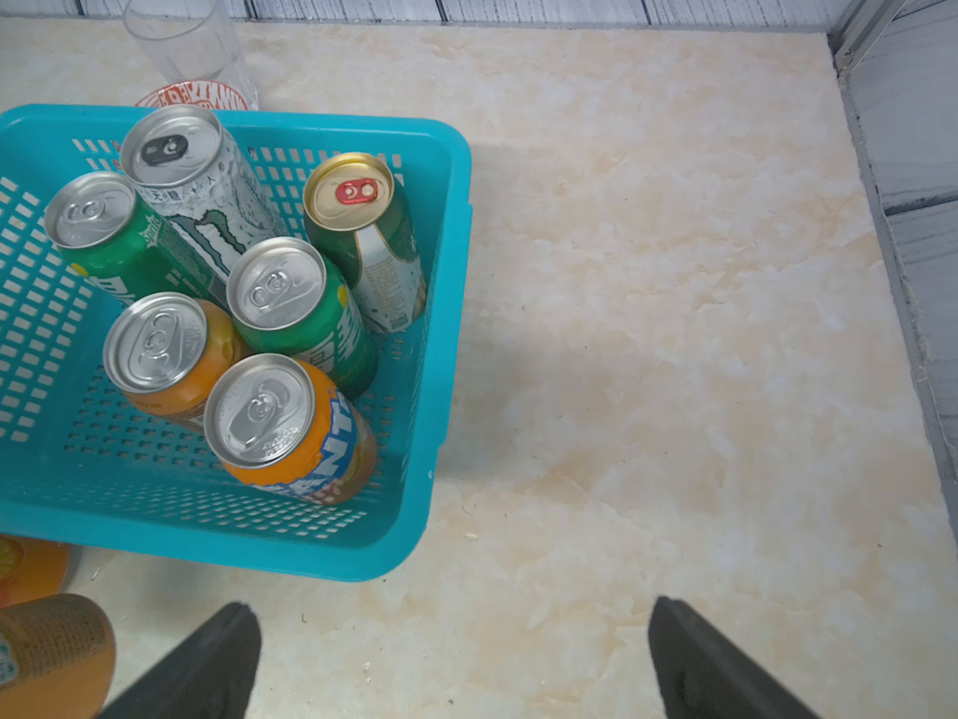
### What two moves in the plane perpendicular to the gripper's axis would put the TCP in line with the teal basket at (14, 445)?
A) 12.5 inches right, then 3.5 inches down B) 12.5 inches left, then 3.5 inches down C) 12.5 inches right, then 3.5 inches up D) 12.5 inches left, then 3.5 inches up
B) 12.5 inches left, then 3.5 inches down

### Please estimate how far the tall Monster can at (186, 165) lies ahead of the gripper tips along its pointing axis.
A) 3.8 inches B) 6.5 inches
B) 6.5 inches

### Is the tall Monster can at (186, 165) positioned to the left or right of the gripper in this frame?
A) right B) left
B) left

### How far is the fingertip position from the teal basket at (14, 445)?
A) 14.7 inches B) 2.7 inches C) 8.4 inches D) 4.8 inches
A) 14.7 inches

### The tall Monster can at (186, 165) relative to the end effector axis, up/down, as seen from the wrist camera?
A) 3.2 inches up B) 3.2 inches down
A) 3.2 inches up

